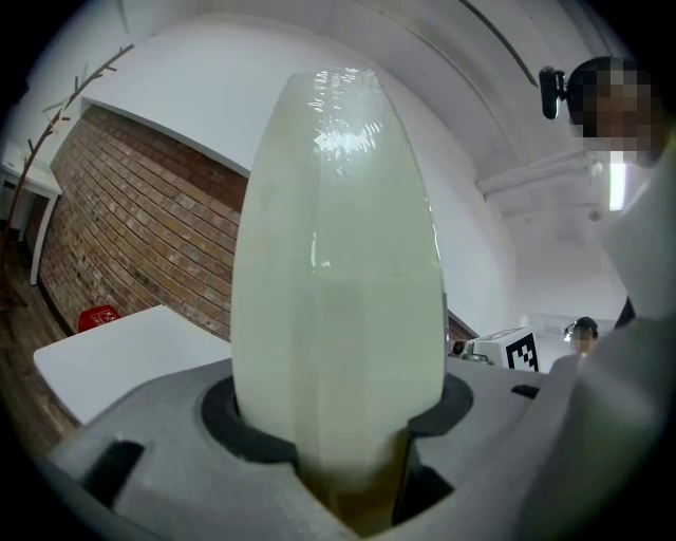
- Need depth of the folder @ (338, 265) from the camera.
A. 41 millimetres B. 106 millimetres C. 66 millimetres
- C
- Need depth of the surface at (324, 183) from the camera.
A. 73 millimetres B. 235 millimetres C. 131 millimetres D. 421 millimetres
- A
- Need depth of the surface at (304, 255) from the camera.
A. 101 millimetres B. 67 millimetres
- B
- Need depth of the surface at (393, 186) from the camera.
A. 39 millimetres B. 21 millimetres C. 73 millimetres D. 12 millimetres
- C
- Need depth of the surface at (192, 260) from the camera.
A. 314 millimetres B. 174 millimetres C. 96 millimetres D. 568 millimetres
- D
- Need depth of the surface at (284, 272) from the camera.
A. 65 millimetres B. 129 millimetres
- A
